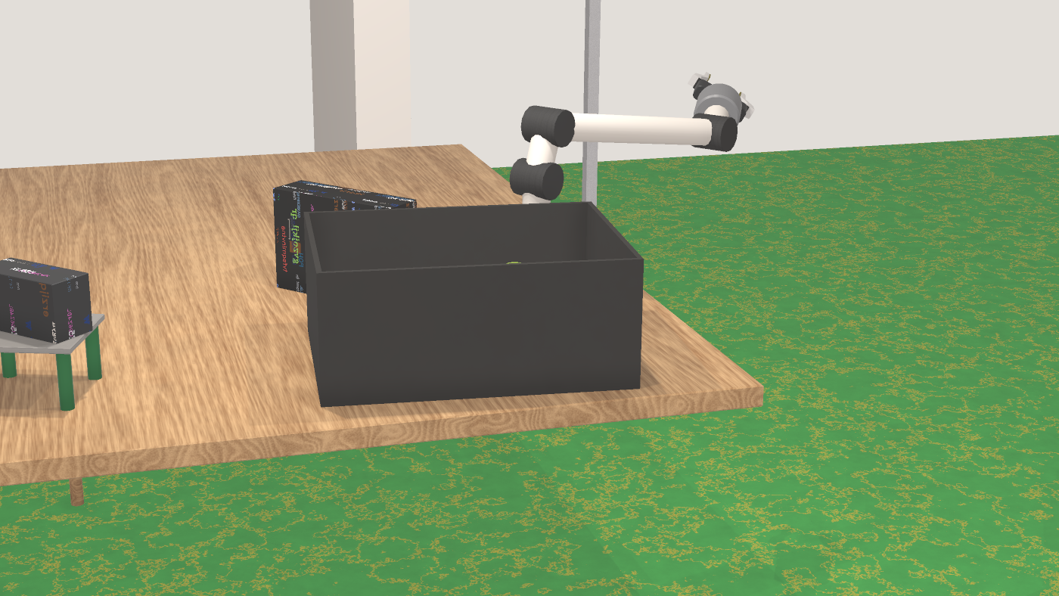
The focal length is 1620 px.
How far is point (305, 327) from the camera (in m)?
2.27
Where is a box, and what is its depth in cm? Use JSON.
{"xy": [44, 301], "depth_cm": 193.2}
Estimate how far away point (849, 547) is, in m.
3.43
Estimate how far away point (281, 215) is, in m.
2.41
